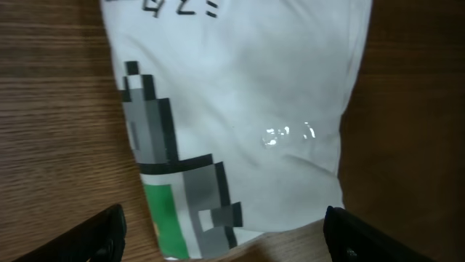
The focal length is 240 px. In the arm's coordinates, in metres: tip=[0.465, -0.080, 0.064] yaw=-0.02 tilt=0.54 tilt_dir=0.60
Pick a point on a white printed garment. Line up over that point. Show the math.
White printed garment: at (236, 68)
Spot straight below the gripper: (198, 183)
Error right in the image ≈ 0.024 m
Error up in the image ≈ 0.064 m
Image right, in the arm's axes = (cos(yaw), sin(yaw)) = (cos(-0.02), sin(-0.02)) = (1.000, -0.020)
Image up, in the arm's axes = (-sin(yaw), cos(yaw)) = (0.020, 1.000)
Move = error right · image right + error up · image up = 0.024 · (1.000, -0.020) + 0.064 · (0.020, 1.000) = (0.025, 0.064) m
Goal = tip + move = (0.465, -0.080) + (0.025, 0.064) = (0.490, -0.016) m
Length of the move = √(0.025² + 0.064²) = 0.069 m
Lined up to begin with (within 0.02 m)? 0.069 ≥ 0.02, so no
